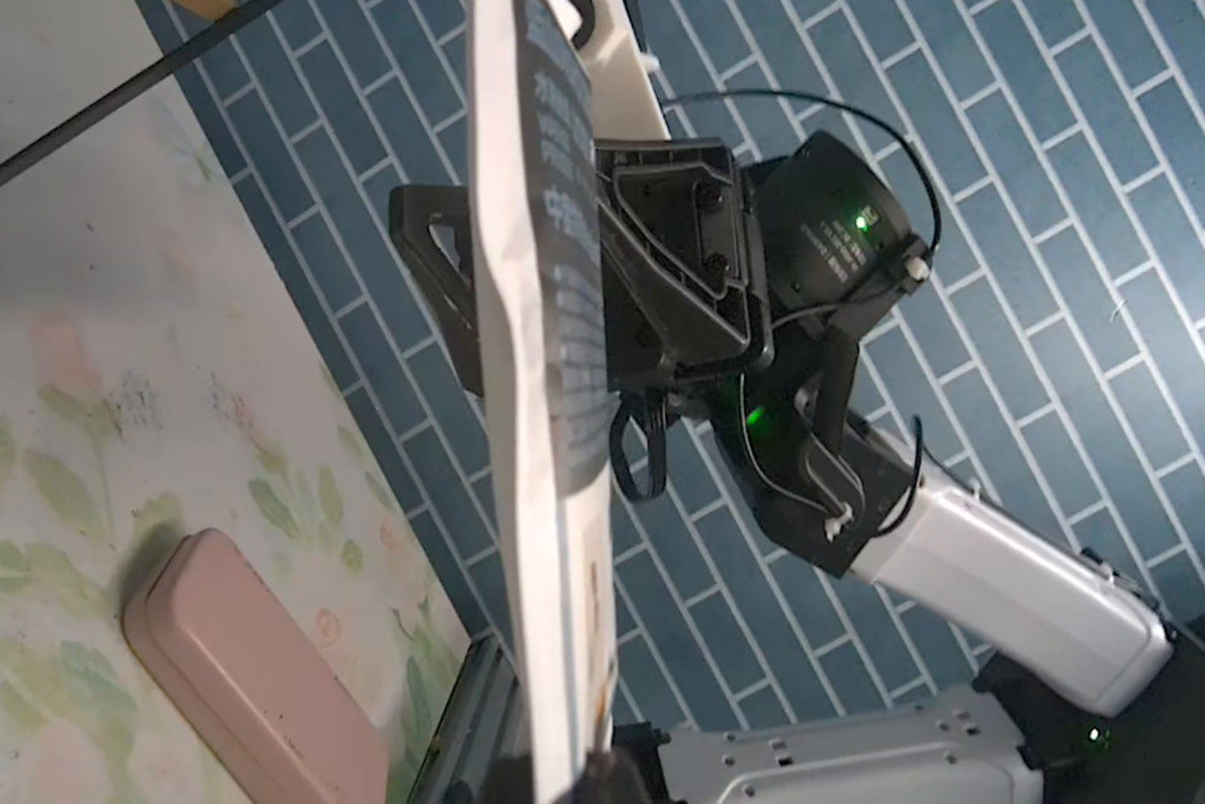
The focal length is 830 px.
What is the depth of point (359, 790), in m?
0.410
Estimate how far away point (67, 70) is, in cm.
54.6
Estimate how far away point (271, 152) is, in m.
0.766
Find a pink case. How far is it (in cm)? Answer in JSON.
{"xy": [222, 645], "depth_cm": 37.2}
